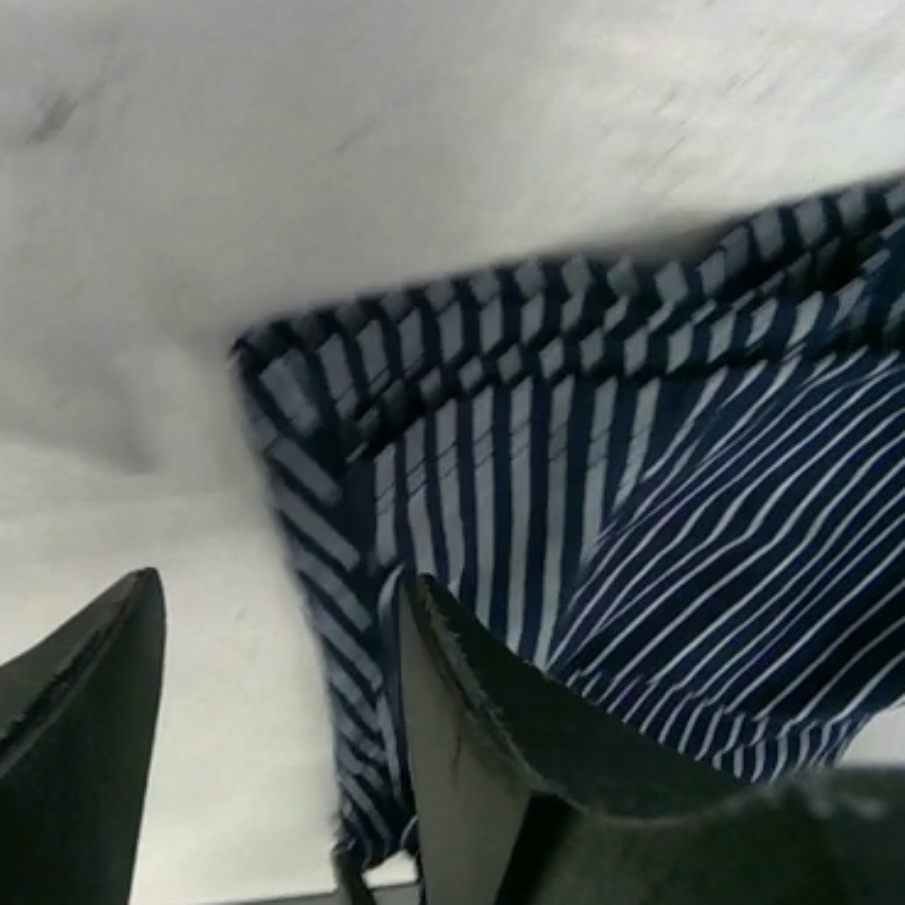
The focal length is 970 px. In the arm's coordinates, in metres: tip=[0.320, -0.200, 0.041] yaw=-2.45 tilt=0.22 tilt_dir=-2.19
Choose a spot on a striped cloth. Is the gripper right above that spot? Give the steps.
Striped cloth: pixel (766, 490)
Where the gripper would land: (258, 468)
Gap right in the picture ≈ 0.097 m
Gap up in the picture ≈ -0.017 m
Picture right, in the arm's axes = (cos(yaw), sin(yaw)) = (cos(-2.45), sin(-2.45)) = (-0.770, -0.638)
Picture up, in the arm's axes = (-sin(yaw), cos(yaw)) = (0.638, -0.770)
Move = gap right * picture right + gap up * picture up = 0.097 * (-0.770, -0.638) + (-0.017) * (0.638, -0.770) = (-0.086, -0.049) m
New position = tip + move = (0.320, -0.200) + (-0.086, -0.049) = (0.234, -0.249) m
Length of the move = sqrt((-0.086)^2 + (-0.049)^2) = 0.099 m
Lined up (within 0.02 m)? 0.099 >= 0.02, so no
